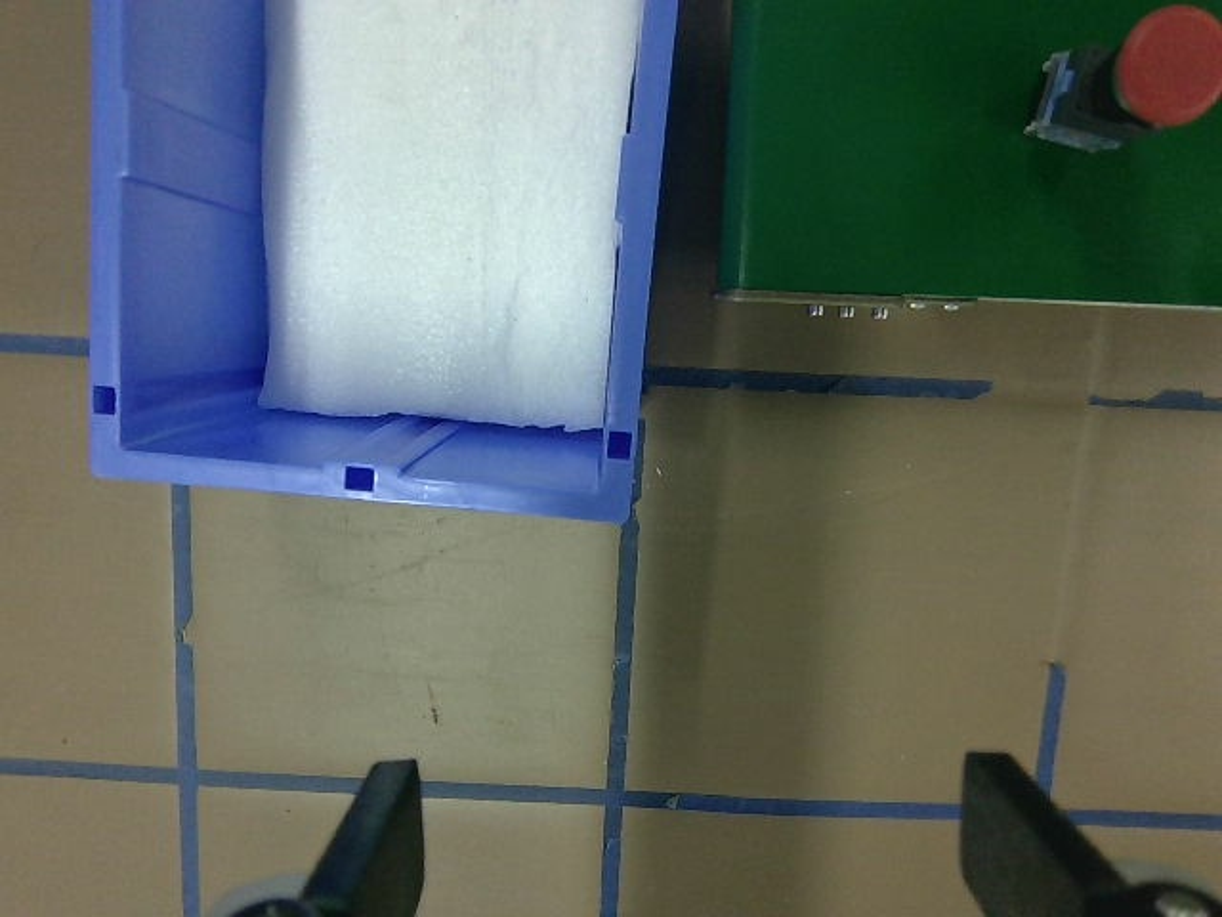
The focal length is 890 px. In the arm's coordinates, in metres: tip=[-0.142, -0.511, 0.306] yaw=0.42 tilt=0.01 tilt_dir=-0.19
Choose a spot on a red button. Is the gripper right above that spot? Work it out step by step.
Red button: at (1169, 62)
Spot straight below the gripper: (640, 501)
Gap right in the picture: about 0.178 m
Gap up in the picture: about 0.171 m
Picture right, in the arm's axes = (cos(yaw), sin(yaw)) = (cos(0.42), sin(0.42)) = (0.913, 0.408)
Picture up, in the arm's axes = (-sin(yaw), cos(yaw)) = (-0.408, 0.913)
Move = gap right * picture right + gap up * picture up = 0.178 * (0.913, 0.408) + 0.171 * (-0.408, 0.913) = (0.093, 0.229) m
New position = tip + move = (-0.142, -0.511) + (0.093, 0.229) = (-0.049, -0.282) m
Distance to move = sqrt(0.093^2 + 0.229^2) = 0.247 m
Lined up (within 0.02 m)? 0.247 >= 0.02, so no
